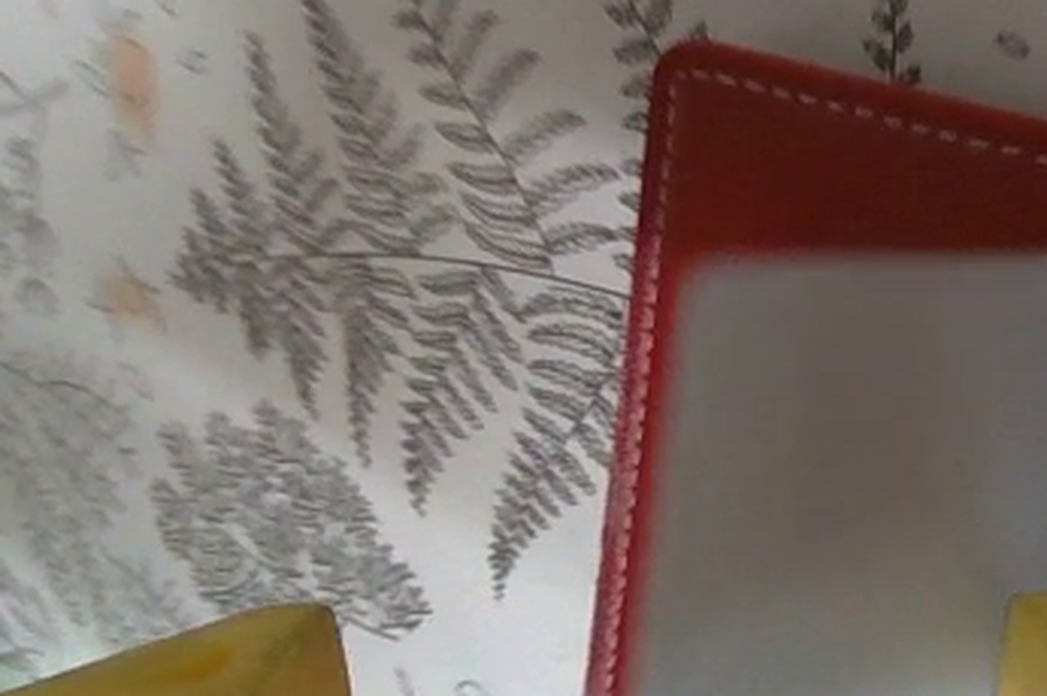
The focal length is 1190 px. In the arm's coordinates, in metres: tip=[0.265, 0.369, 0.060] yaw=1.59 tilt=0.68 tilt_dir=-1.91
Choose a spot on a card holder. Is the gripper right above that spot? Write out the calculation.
Card holder: at (894, 189)
Where the gripper would land: (886, 483)
Gap right in the picture: about 0.001 m
Gap up in the picture: about 0.031 m
Picture right, in the arm's axes = (cos(yaw), sin(yaw)) = (cos(1.59), sin(1.59)) = (-0.019, 1.000)
Picture up, in the arm's axes = (-sin(yaw), cos(yaw)) = (-1.000, -0.019)
Move = gap right * picture right + gap up * picture up = 0.001 * (-0.019, 1.000) + 0.031 * (-1.000, -0.019) = (-0.031, 0.000) m
New position = tip + move = (0.265, 0.369) + (-0.031, 0.000) = (0.234, 0.369) m
Distance to move = sqrt((-0.031)^2 + 0.000^2) = 0.031 m
Lined up (within 0.02 m)? 0.031 >= 0.02, so no
